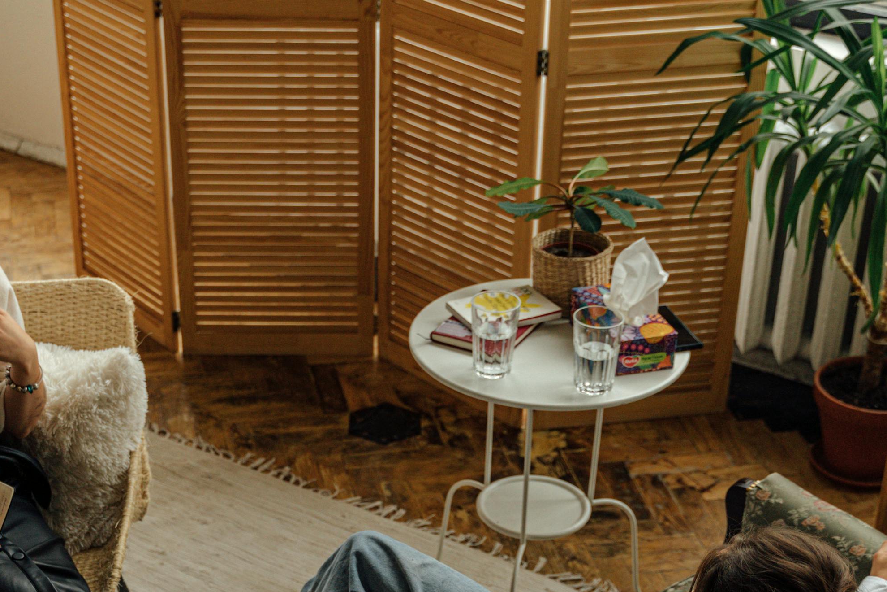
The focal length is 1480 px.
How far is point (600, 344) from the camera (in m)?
2.758
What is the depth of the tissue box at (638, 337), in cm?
283.6
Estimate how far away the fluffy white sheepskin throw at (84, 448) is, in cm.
263.5
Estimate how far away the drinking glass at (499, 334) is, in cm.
280.5
